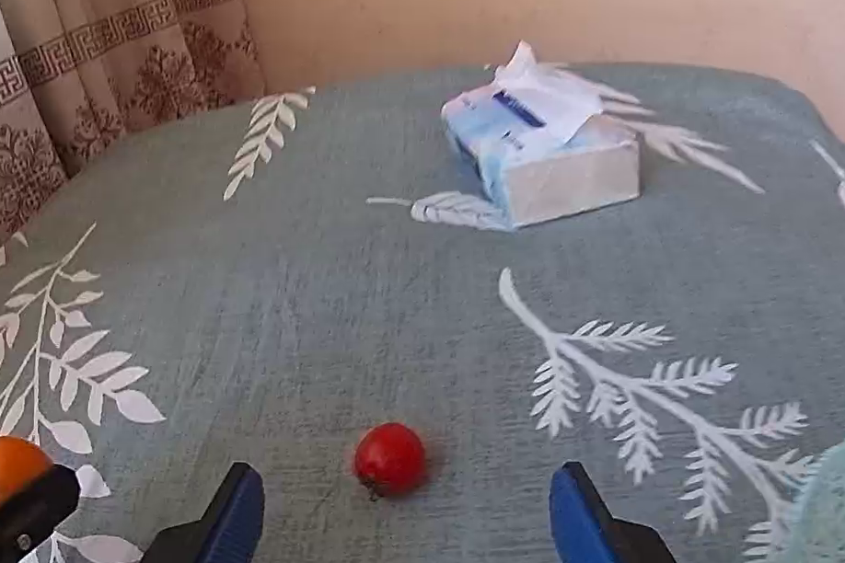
Suppose scene points in front of the lens get negative z values. Which object's z is the minimum of the two, the small red tomato located at column 390, row 456 or the blue-white tissue pack?

the blue-white tissue pack

Which of the two gets the smaller horizontal pixel coordinate, the blue-white tissue pack or the small red tomato located at column 390, row 456?

the small red tomato

A crop window is centered on the small red tomato located at column 390, row 456. To re-center it on the blue-white tissue pack, which way should it slide, right or left?

right

If the photo were read like a map with north at the top, which of the small red tomato located at column 390, row 456 or the blue-white tissue pack would be further south?

the small red tomato

